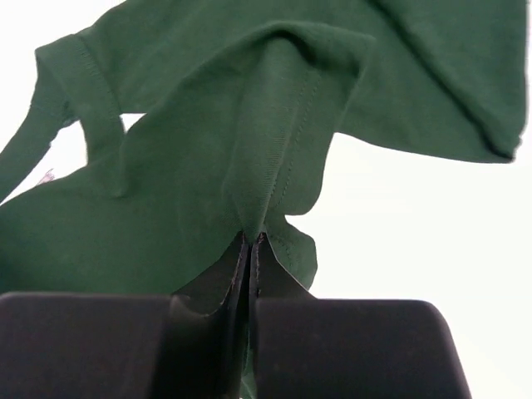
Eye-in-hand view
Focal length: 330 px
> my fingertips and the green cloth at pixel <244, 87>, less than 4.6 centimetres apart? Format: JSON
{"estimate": false}
